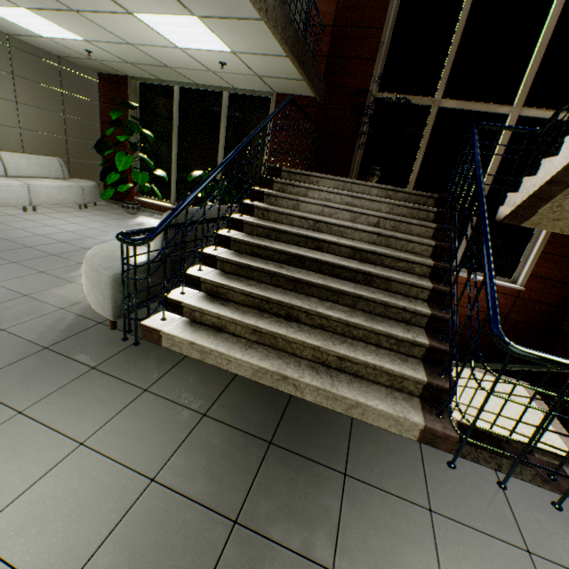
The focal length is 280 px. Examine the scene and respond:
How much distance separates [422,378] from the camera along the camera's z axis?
88.5 inches

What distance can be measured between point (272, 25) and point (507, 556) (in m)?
4.91

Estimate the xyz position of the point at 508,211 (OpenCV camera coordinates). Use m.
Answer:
(2.80, -0.92, 3.56)

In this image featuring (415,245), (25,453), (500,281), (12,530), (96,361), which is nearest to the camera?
(12,530)

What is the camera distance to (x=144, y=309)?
3.17 metres

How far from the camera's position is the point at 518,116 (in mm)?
5297

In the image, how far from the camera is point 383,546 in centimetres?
144

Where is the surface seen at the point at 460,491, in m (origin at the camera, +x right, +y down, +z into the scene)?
(1.11, 1.30, 1.79)

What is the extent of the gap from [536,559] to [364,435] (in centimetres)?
100

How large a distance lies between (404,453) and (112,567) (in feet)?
5.72

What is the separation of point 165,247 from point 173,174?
6275mm

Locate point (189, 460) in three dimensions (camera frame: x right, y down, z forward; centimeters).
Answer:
(-56, 104, 168)

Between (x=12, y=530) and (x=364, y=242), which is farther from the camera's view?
(x=364, y=242)

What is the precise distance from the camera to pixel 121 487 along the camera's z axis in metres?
1.49

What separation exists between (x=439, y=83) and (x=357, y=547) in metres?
7.08

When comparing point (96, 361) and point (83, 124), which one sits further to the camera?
point (83, 124)

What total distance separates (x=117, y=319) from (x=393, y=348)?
2.56 metres

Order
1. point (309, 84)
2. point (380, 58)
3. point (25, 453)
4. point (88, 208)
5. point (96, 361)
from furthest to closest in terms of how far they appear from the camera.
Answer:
point (88, 208)
point (380, 58)
point (309, 84)
point (96, 361)
point (25, 453)

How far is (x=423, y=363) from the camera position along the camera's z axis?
2.46 metres

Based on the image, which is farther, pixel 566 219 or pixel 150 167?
pixel 150 167

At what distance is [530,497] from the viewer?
1.83 metres

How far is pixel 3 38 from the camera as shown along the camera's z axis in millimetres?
5602

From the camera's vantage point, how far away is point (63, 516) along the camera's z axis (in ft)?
4.36
